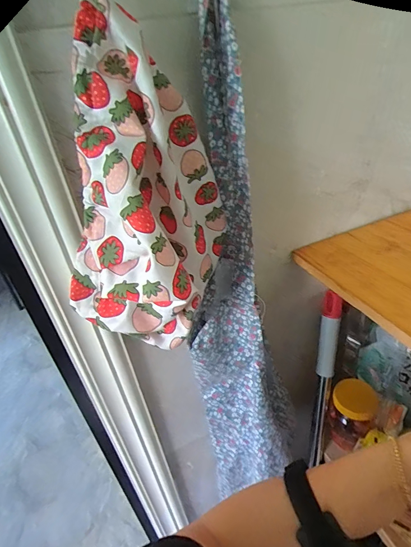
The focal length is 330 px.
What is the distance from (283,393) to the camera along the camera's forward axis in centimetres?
52.9

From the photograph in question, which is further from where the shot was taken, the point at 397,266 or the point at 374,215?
the point at 374,215

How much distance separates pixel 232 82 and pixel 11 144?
200mm

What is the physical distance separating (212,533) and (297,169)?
0.395 meters

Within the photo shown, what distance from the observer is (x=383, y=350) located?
0.617 m

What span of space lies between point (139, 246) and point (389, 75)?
378mm

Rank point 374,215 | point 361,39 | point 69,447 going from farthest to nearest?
point 69,447, point 374,215, point 361,39

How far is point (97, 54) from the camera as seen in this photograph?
0.255m

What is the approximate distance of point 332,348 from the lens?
55.0cm

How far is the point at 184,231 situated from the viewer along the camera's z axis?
1.080ft

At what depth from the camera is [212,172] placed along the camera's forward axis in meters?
0.350

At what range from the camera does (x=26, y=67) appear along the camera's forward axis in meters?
0.263

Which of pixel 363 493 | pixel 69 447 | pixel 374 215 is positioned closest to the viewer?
pixel 363 493

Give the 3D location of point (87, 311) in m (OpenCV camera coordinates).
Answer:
(-0.115, 0.037, 0.333)

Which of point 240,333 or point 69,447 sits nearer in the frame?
point 240,333

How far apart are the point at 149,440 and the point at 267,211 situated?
0.392 metres

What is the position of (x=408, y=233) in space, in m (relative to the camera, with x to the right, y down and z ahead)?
(0.289, -0.057, 0.467)

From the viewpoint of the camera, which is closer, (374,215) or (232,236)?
(232,236)

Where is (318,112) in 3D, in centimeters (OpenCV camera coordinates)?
(13.6, -19.4, 39.2)

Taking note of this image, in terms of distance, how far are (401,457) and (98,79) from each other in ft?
1.254

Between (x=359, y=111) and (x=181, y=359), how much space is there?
41.2 cm

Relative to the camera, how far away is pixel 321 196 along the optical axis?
1.479 feet

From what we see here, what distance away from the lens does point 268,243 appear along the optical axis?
1.485 ft
